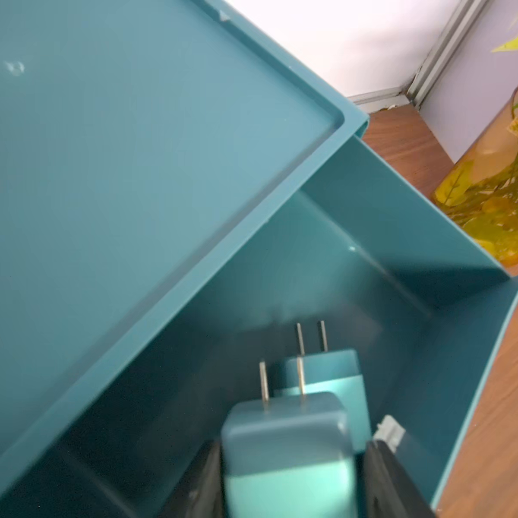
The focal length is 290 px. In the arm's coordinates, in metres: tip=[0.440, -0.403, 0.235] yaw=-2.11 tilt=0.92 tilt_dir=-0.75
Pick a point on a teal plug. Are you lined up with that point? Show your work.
Teal plug: pixel (284, 430)
Spot straight below the gripper: (301, 435)
Offset right in the picture ~ -0.008 m
Offset up in the picture ~ 0.002 m
Picture right, in the arm's axes = (cos(yaw), sin(yaw)) = (cos(-2.11), sin(-2.11)) = (-0.513, -0.858)
Picture up, in the arm's axes = (-sin(yaw), cos(yaw)) = (0.858, -0.513)
Move = offset right * picture right + offset up * picture up = -0.008 * (-0.513, -0.858) + 0.002 * (0.858, -0.513) = (0.006, 0.006) m
Goal = tip + move = (0.440, -0.403) + (0.006, 0.006) = (0.446, -0.397) m
Distance to move = sqrt(0.006**2 + 0.006**2) = 0.008 m
Lined up (within 0.02 m)? 0.008 < 0.02, so yes
